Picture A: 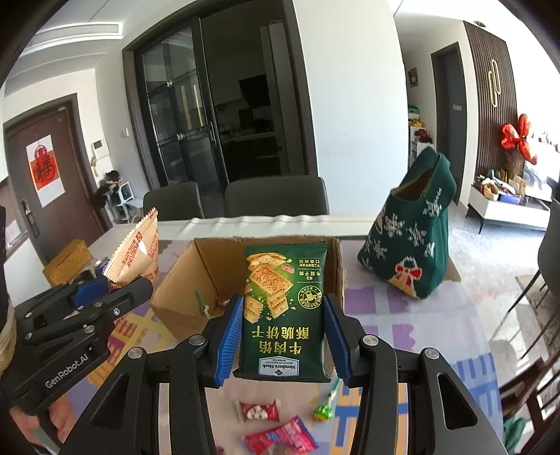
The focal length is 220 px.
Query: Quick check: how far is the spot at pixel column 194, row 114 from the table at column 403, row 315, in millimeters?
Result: Roughly 1776 millimeters.
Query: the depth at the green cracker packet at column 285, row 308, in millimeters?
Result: Maybe 110 millimeters.
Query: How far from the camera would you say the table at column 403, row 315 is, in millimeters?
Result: The table at column 403, row 315 sits about 318 millimeters away.
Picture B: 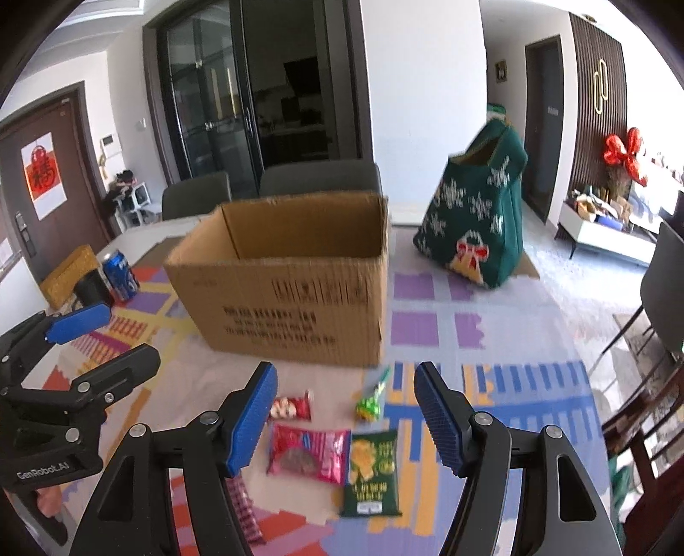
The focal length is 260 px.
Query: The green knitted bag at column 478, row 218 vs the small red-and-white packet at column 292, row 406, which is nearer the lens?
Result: Should be the small red-and-white packet.
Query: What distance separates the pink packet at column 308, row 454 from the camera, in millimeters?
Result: The depth is 206 millimeters.
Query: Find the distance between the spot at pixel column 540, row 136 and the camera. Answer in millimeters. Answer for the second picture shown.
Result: About 2081 millimeters.
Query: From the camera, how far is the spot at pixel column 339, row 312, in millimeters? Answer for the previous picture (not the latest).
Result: Estimated at 96 millimeters.
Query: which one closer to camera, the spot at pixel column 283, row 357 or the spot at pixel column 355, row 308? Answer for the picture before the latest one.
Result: Looks like the spot at pixel column 283, row 357.
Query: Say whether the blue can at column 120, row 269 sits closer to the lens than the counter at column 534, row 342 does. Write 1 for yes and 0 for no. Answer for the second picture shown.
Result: 0
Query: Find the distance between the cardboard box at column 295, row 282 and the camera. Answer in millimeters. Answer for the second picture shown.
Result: I'd say 211 millimeters.
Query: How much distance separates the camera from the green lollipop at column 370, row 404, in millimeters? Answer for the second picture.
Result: It's roughly 234 millimeters from the lens.
